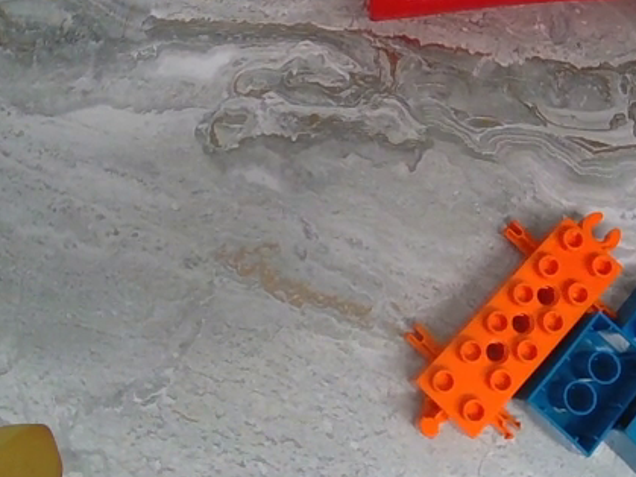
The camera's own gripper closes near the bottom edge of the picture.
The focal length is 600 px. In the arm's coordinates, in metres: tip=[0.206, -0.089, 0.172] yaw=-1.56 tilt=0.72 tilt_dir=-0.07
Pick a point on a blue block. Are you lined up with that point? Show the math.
Blue block: at (595, 375)
Going straight down, the gripper lands at: (326, 421)
Offset right in the picture ≈ 0.107 m
Offset up in the picture ≈ 0.018 m
Picture right, in the arm's axes = (cos(yaw), sin(yaw)) = (cos(-1.56), sin(-1.56)) = (0.011, -1.000)
Picture up, in the arm's axes = (-sin(yaw), cos(yaw)) = (1.000, 0.011)
Move = offset right × picture right + offset up × picture up = 0.107 × (0.011, -1.000) + 0.018 × (1.000, 0.011) = (0.019, -0.107) m
New position = tip + move = (0.206, -0.089) + (0.019, -0.107) = (0.225, -0.196) m
Distance to move = √(0.019² + (-0.107)²) = 0.109 m
Lined up (within 0.02 m)? 0.109 ≥ 0.02, so no
